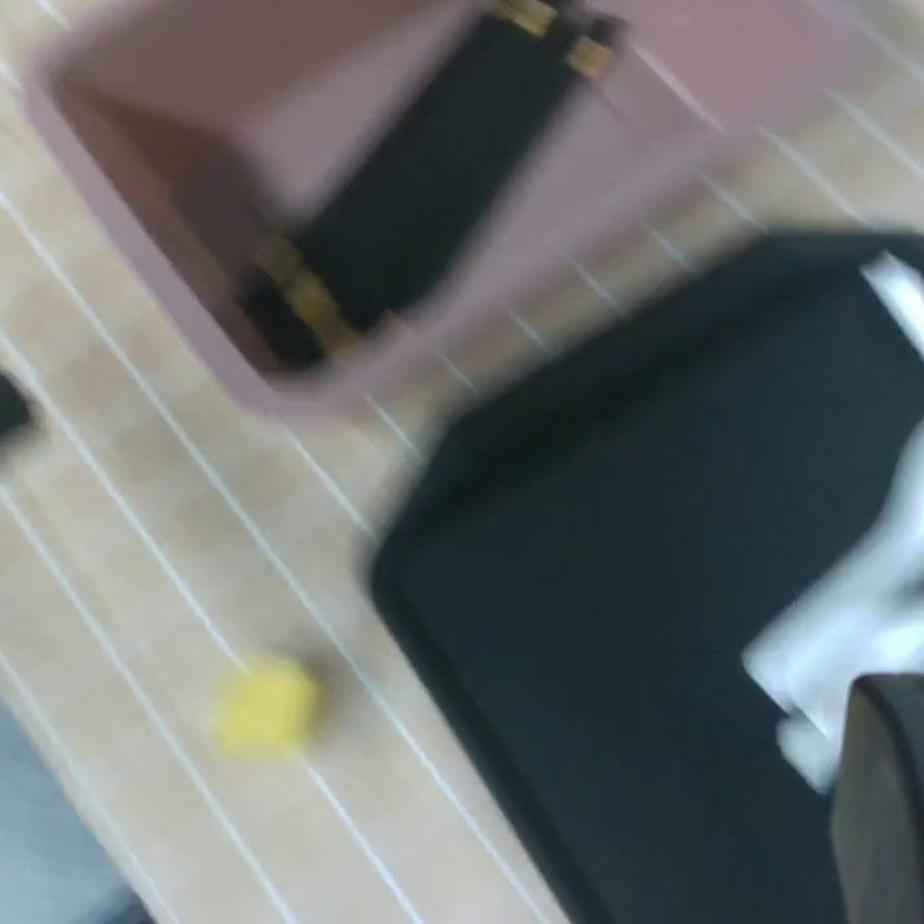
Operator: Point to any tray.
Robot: (642, 561)
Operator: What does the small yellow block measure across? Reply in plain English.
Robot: 4.1cm
